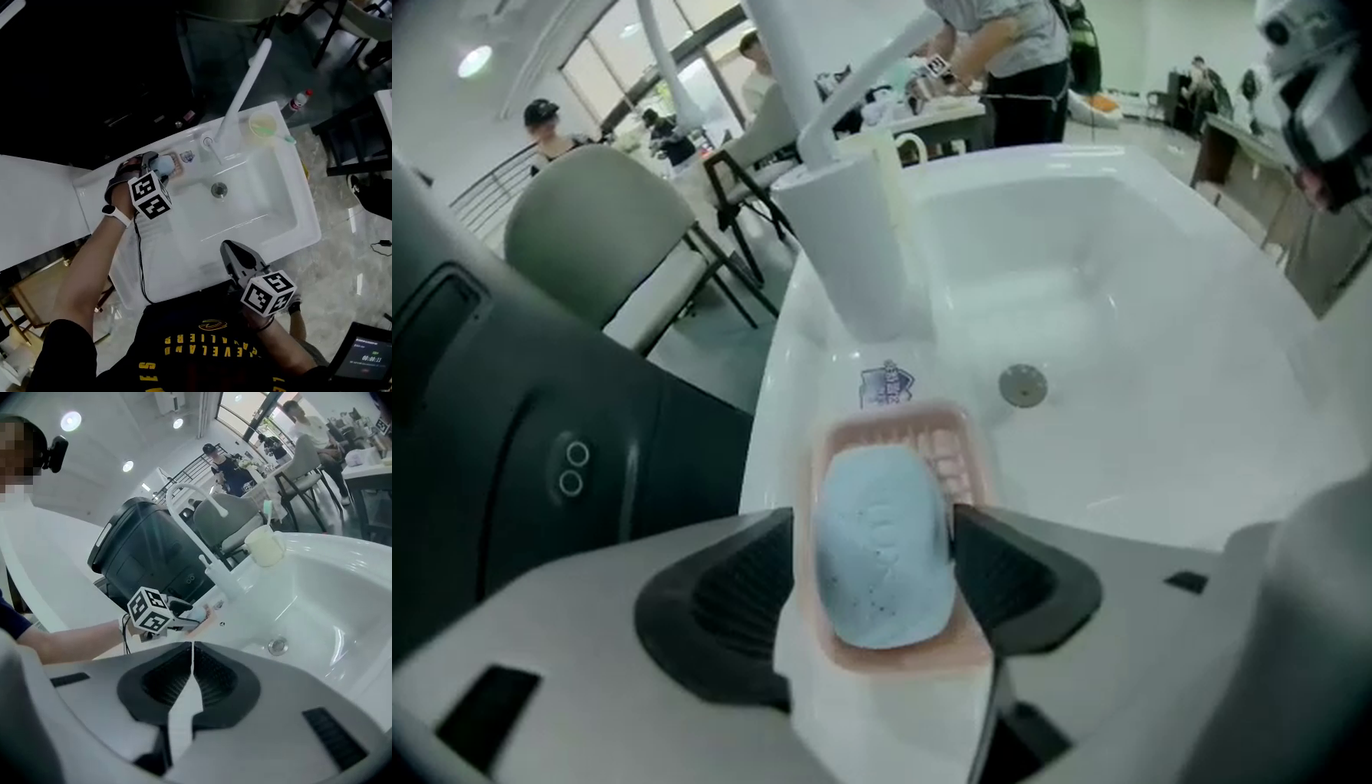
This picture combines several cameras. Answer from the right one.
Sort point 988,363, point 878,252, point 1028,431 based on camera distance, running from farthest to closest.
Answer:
point 988,363
point 1028,431
point 878,252

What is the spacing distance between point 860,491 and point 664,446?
0.265 metres

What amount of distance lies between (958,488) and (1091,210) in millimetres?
399

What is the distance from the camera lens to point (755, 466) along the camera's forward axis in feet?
0.441

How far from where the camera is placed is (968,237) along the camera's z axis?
306mm

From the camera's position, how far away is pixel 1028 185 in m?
0.249

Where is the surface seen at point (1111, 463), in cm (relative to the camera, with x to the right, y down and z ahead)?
(25.3, 8.0, 23.5)

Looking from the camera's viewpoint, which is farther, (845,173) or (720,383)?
(720,383)

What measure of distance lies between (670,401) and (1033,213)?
0.508 meters

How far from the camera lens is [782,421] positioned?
0.489 ft

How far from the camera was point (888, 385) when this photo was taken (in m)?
0.166

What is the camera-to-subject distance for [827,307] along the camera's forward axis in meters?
0.195

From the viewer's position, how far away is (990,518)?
0.077 m

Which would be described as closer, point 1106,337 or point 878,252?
point 878,252

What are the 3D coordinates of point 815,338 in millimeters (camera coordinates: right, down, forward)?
(-48, -38, 181)

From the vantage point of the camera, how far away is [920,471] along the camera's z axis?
0.313 feet

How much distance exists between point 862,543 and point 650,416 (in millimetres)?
278

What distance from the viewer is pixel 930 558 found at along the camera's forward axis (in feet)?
0.271

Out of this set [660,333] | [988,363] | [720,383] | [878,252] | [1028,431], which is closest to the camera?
[878,252]

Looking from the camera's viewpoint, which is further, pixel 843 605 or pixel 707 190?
pixel 707 190

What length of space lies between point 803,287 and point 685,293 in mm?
568

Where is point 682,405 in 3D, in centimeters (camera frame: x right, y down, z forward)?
(-24.7, 1.8, 27.8)

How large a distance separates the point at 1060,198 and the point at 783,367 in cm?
38.2
